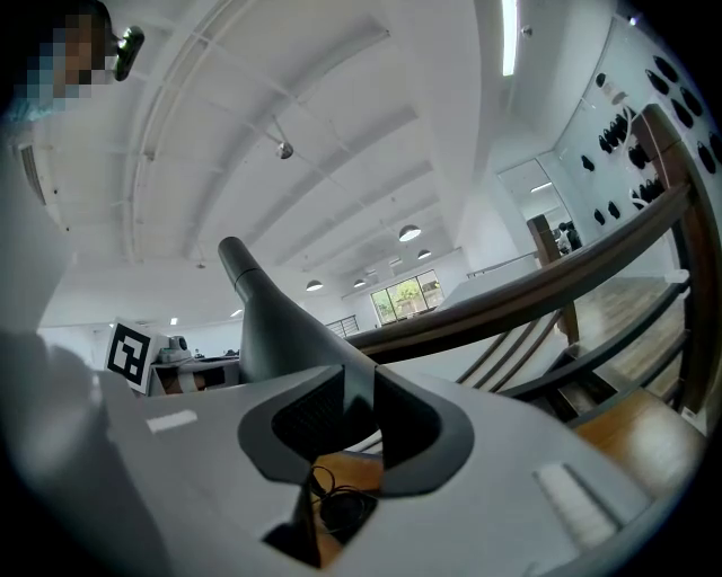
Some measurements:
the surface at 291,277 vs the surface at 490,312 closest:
surface at 490,312
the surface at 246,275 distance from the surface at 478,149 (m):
2.24
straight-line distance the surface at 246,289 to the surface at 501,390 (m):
2.23
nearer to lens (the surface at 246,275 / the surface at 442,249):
surface at 246,275
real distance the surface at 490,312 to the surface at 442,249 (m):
6.70
